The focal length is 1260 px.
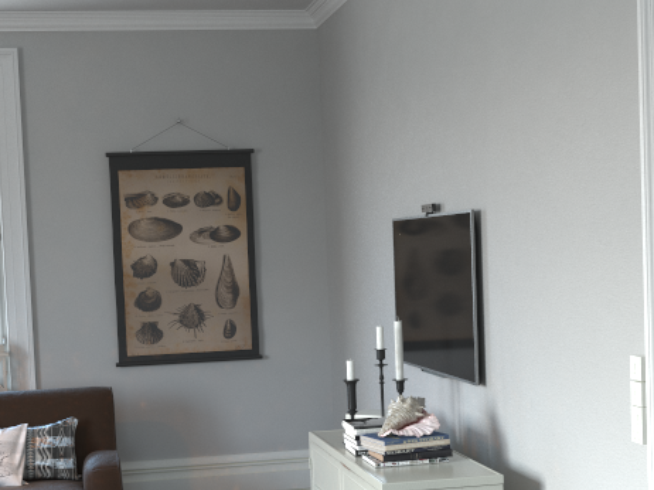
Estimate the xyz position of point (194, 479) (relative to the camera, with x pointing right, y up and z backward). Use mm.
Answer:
(-717, -1267, -6715)

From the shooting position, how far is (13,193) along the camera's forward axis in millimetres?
6563

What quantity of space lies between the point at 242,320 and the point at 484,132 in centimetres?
281

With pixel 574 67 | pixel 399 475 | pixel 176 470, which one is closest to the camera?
pixel 574 67

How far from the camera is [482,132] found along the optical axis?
4300 mm

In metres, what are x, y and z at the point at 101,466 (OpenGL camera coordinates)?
(-1.01, -0.99, -5.55)

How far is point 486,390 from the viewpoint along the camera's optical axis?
433 cm

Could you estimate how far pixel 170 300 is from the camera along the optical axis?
22.0ft

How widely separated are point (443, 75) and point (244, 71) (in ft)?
7.64

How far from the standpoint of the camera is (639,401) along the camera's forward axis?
3.08 m

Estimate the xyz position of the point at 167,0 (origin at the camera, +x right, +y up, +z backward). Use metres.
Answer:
(-0.81, 1.23, -6.42)

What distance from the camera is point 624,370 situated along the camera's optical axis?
3.25 m

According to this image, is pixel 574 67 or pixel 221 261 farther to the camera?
pixel 221 261

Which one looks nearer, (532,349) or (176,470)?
(532,349)

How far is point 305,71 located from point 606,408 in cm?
390

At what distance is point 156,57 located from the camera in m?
6.74

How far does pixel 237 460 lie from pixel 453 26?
3.10 m

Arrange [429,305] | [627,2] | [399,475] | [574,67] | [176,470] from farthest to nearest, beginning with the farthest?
[176,470]
[429,305]
[399,475]
[574,67]
[627,2]

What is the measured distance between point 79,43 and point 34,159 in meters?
0.66

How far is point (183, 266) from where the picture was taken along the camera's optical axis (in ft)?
22.0

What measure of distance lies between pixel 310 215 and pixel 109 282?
1150mm

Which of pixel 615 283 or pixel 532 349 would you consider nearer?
pixel 615 283

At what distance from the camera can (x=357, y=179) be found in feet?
20.1
